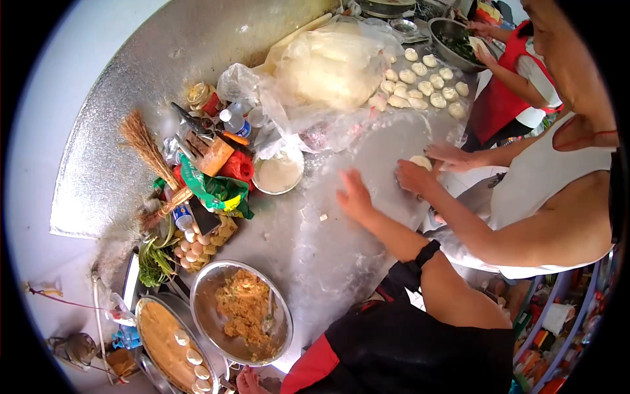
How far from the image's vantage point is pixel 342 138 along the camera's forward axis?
2.118ft

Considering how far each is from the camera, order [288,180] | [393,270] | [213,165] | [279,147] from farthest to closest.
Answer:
[288,180]
[279,147]
[213,165]
[393,270]

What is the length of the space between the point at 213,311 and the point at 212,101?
0.702m

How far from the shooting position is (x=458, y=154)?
0.511 meters

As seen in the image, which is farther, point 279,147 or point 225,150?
point 279,147

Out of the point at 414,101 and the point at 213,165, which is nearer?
the point at 213,165

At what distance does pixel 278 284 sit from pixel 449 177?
1.446 m

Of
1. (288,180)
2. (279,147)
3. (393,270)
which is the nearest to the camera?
(393,270)

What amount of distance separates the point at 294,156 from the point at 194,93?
0.398 metres

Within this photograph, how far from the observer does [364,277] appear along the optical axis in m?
0.558

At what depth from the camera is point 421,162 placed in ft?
1.975

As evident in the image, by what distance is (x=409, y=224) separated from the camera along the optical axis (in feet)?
1.938

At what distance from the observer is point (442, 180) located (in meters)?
1.434

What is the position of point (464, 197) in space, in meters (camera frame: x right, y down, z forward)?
(0.639, -0.002, 0.711)

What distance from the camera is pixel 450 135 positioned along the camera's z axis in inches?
23.20

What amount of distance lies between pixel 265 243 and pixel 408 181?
47.7 centimetres

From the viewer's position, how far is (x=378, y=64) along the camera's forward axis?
69.5cm

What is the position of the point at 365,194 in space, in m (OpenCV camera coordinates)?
(0.113, -0.009, 0.472)

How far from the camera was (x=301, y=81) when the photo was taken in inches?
25.16

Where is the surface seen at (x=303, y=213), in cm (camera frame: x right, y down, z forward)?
(-4.5, 4.7, 62.9)

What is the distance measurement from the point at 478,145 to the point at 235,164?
4.427 feet

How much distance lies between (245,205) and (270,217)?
9.9 cm
